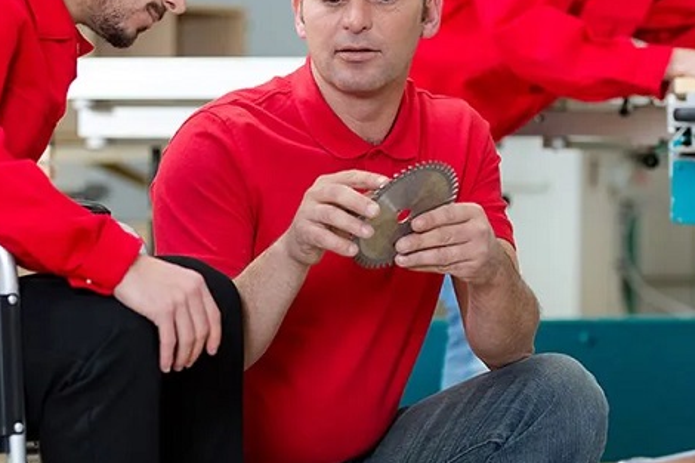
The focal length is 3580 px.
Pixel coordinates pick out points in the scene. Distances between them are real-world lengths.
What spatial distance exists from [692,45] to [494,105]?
0.73 m

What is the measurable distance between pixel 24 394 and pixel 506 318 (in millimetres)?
769

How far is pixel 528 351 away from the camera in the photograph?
12.6 feet

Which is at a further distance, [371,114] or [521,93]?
[521,93]

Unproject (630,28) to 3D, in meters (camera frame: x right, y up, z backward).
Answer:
(0.49, 0.35, -6.22)

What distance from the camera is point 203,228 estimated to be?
3.69 meters

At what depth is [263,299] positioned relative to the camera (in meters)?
3.46

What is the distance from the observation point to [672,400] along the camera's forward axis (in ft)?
23.9

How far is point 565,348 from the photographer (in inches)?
285

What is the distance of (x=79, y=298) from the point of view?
309 centimetres

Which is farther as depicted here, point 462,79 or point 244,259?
point 462,79

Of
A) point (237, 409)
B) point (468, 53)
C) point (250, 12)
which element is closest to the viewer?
point (237, 409)

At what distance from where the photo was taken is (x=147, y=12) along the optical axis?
3.41 metres

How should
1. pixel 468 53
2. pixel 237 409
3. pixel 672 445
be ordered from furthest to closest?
pixel 672 445, pixel 468 53, pixel 237 409

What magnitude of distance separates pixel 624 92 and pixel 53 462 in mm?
2498

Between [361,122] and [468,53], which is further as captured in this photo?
[468,53]

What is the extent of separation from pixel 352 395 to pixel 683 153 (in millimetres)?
1391

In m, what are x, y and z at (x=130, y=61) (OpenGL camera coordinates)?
(-0.38, 0.30, -6.23)

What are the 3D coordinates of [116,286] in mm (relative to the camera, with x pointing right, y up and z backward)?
(-199, -47, -3065)

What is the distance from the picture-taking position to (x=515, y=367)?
12.2ft

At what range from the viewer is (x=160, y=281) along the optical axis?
3066mm

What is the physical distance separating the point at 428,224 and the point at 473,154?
588 mm

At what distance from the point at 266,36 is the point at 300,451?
7504 millimetres
